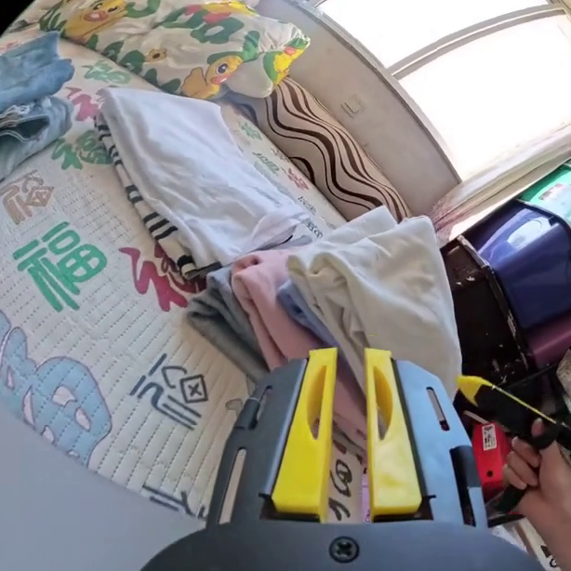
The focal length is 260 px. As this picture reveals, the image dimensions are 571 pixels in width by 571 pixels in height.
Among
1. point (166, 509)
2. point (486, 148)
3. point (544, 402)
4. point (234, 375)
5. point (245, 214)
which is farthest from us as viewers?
point (486, 148)

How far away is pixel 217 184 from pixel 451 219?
1118mm

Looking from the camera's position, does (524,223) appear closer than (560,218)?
No

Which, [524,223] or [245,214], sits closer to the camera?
[245,214]

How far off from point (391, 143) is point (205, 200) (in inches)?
47.40

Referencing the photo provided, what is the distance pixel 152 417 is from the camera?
8.92 inches

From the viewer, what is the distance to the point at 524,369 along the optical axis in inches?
29.17

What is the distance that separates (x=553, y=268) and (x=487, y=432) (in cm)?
69.8

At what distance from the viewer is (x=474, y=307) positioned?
0.773 metres

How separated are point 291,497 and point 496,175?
1.473 m

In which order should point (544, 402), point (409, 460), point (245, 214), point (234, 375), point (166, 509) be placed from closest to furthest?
point (409, 460)
point (166, 509)
point (234, 375)
point (245, 214)
point (544, 402)

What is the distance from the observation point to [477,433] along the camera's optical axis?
2.291 feet

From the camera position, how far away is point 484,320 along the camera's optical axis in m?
0.770

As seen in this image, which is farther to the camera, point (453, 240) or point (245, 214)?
point (453, 240)

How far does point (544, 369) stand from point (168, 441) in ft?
4.179

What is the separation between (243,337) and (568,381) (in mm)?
1150

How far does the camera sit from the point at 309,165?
1.051 m

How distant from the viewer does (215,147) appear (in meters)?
0.494

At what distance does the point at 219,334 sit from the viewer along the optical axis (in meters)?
0.331

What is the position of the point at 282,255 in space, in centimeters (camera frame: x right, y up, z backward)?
(-0.5, 4.1, -36.2)

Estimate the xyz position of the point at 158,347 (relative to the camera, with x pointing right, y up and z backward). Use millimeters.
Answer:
(-146, -62, -278)

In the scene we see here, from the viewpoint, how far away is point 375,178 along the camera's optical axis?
3.642 ft

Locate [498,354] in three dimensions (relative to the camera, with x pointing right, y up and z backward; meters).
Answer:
(0.867, -0.250, -0.799)
